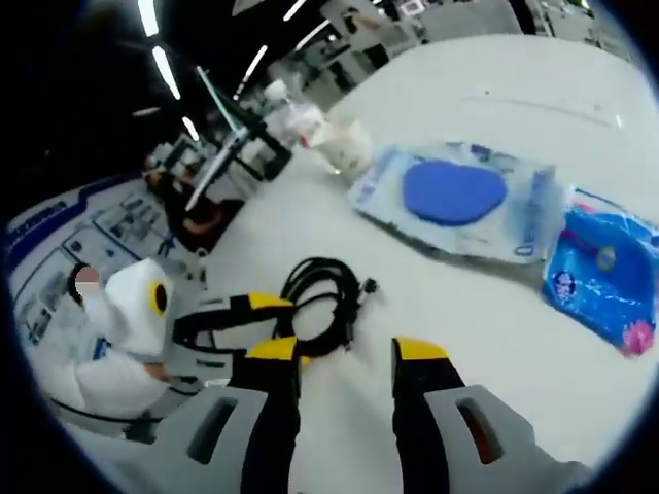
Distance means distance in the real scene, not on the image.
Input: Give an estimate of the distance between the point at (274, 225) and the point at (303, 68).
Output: around 4.386 metres
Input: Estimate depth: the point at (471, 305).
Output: around 0.131 metres
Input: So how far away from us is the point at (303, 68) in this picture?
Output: around 3.198 metres
